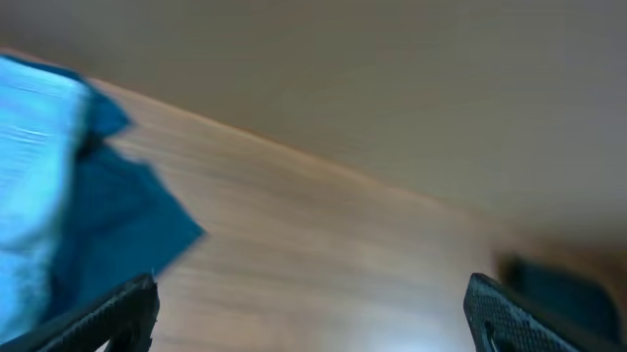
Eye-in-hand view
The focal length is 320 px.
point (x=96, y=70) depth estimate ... 18 inches
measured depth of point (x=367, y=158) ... 22 inches
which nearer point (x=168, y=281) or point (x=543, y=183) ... point (x=168, y=281)
